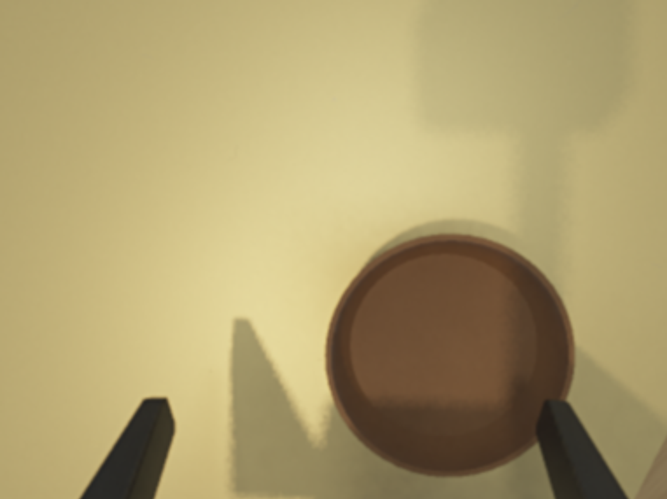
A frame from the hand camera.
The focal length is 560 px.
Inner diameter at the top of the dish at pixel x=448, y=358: 6.7 centimetres
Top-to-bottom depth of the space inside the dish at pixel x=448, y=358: 1.5 centimetres
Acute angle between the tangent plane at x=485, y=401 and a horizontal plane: 0 degrees
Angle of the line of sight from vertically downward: 6 degrees
